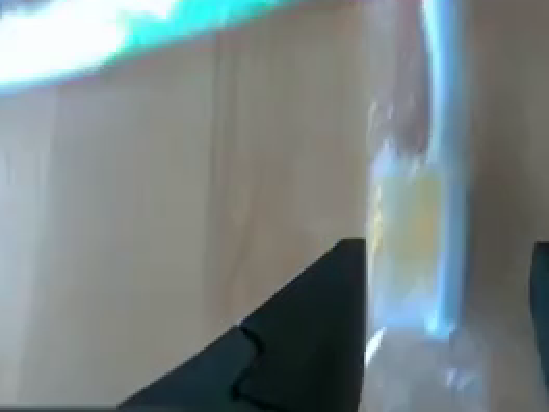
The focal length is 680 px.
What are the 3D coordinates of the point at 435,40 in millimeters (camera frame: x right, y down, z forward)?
(33, -34, 133)

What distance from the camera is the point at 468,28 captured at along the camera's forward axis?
133 millimetres

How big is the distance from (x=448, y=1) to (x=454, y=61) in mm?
13

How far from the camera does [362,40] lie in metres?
0.14

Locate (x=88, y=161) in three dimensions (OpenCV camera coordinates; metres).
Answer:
(-0.044, -0.011, 0.171)

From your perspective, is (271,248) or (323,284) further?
(271,248)

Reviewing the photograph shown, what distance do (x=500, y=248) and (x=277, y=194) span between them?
48 mm

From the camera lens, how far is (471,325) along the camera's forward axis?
0.388 feet

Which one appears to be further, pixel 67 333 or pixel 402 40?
pixel 67 333

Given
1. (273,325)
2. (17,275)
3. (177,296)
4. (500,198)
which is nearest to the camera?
(273,325)

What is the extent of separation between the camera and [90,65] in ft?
0.59

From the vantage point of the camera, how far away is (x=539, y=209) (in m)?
0.12

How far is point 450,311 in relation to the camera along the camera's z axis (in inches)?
4.73

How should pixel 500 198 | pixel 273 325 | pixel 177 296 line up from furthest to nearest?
1. pixel 177 296
2. pixel 500 198
3. pixel 273 325

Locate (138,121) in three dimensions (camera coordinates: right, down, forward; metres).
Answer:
(-0.032, -0.020, 0.167)

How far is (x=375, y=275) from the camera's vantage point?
128 millimetres

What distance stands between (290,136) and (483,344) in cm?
6.0

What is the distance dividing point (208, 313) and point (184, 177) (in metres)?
0.03

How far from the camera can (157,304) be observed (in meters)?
0.15

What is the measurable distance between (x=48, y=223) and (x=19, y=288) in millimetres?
16

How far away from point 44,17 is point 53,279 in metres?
0.07

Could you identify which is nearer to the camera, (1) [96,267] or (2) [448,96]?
(2) [448,96]

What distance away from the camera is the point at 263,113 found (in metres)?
0.15
